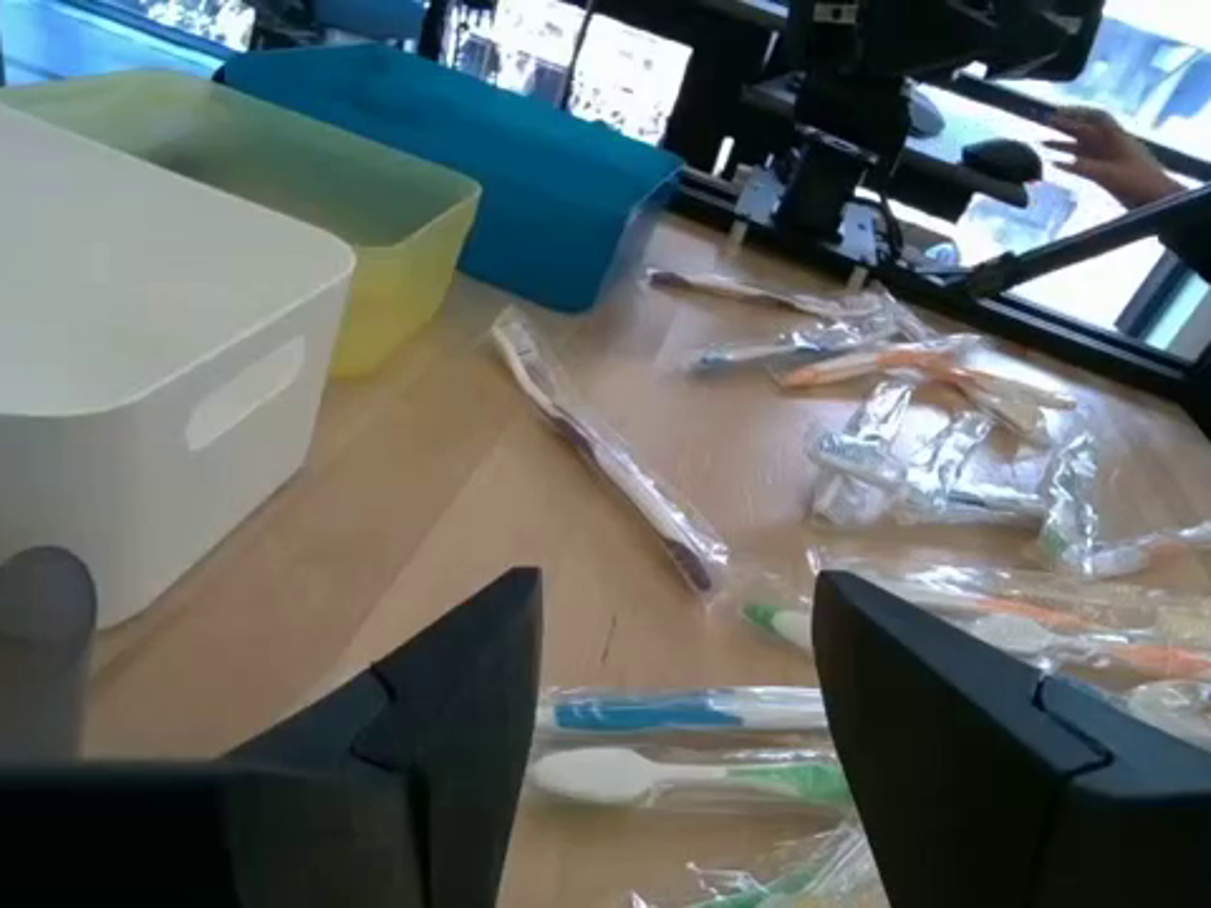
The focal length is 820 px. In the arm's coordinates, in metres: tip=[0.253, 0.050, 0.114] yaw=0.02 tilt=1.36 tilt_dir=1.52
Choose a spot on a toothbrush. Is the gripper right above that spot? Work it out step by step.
Toothbrush: at (611, 778)
Going straight down, the gripper lands: below the image
Error right in the image ≈ 0.028 m
Error up in the image ≈ 0.058 m
Image right, in the arm's axes = (cos(yaw), sin(yaw)) = (cos(0.02), sin(0.02)) = (1.000, 0.020)
Image up, in the arm's axes = (-sin(yaw), cos(yaw)) = (-0.020, 1.000)
Move = error right × image right + error up × image up = 0.028 × (1.000, 0.020) + 0.058 × (-0.020, 1.000) = (0.027, 0.059) m
Target = tip + move = (0.253, 0.050) + (0.027, 0.059) = (0.280, 0.109) m
Length of the move = √(0.027² + 0.059²) = 0.065 m
Lined up (within 0.02 m)? 0.065 ≥ 0.02, so no
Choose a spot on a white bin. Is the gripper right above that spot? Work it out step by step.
White bin: at (64, 316)
Going straight down, the gripper lands: below the image
Error right in the image ≈ -0.200 m
Error up in the image ≈ 0.224 m
Image right, in the arm's axes = (cos(yaw), sin(yaw)) = (cos(0.02), sin(0.02)) = (1.000, 0.020)
Image up, in the arm's axes = (-sin(yaw), cos(yaw)) = (-0.020, 1.000)
Move = error right × image right + error up × image up = -0.200 × (1.000, 0.020) + 0.224 × (-0.020, 1.000) = (-0.204, 0.220) m
Target = tip + move = (0.253, 0.050) + (-0.204, 0.220) = (0.049, 0.270) m
Length of the move = √((-0.204)² + 0.220²) = 0.300 m
Lined up (within 0.02 m)? 0.300 ≥ 0.02, so no
